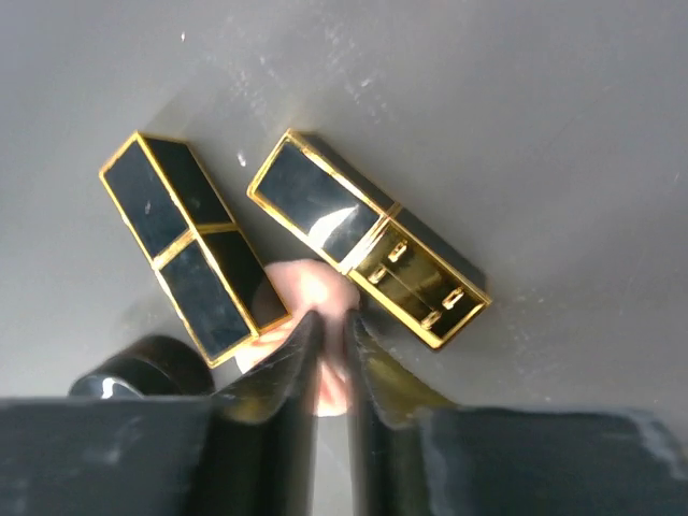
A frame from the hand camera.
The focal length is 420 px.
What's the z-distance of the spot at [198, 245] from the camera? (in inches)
5.1 inches

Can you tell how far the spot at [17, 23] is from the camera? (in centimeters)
15.4 centimeters

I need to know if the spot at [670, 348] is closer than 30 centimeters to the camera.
Yes

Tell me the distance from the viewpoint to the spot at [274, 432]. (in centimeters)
4.2 centimeters

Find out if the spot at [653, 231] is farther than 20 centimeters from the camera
No

